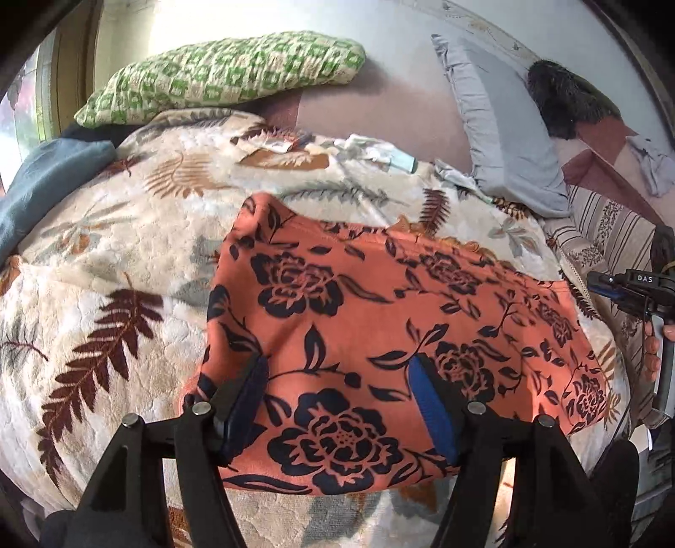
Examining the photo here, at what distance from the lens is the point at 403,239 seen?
29.9cm

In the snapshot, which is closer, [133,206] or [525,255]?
[133,206]

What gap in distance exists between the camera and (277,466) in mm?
117

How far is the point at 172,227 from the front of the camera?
0.241 meters

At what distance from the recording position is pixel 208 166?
1.115 feet

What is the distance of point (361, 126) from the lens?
1.657 feet

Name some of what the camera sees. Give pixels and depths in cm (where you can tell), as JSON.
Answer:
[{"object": "green checked pillow", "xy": [228, 72]}, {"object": "grey pillow", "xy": [506, 134], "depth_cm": 42.8}, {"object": "leaf-patterned blanket", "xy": [105, 270]}, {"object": "blue cloth", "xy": [46, 185]}]

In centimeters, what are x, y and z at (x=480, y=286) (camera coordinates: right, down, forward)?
(16.4, -0.4, 26.4)

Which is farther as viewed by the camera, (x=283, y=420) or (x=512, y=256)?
(x=512, y=256)

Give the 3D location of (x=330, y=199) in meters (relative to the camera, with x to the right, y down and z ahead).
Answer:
(-0.008, -0.127, 0.349)

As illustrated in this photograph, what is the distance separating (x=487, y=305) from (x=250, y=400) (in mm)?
248

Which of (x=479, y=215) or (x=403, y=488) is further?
(x=479, y=215)

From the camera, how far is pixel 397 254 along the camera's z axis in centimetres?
27.5

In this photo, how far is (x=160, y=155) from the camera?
0.337m

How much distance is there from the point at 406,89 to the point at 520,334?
611 millimetres

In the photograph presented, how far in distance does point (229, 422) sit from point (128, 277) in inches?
8.18

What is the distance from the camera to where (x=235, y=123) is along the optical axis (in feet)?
1.406

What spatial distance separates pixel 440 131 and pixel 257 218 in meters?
0.546
